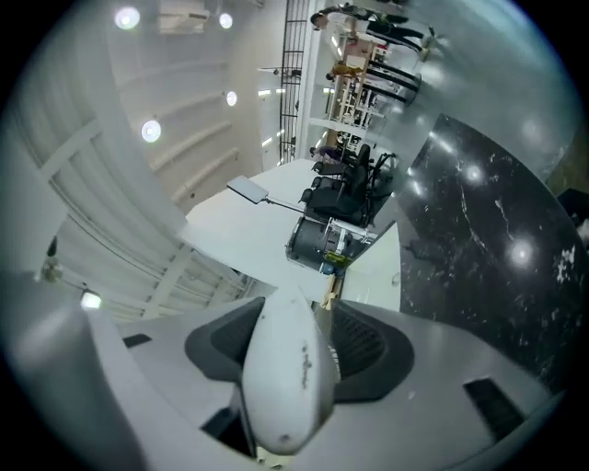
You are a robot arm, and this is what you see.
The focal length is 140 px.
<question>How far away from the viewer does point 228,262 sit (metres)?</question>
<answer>Somewhere near 1.43 m.</answer>
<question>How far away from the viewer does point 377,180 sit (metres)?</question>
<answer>Somewhere near 2.10 m.</answer>
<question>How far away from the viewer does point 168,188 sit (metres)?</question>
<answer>Somewhere near 3.61 m.</answer>
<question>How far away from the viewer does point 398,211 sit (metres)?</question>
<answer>Somewhere near 0.37 m.</answer>
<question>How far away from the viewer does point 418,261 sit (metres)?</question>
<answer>Somewhere near 0.23 m.</answer>
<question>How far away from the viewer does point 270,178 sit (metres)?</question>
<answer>Somewhere near 3.56 m.</answer>
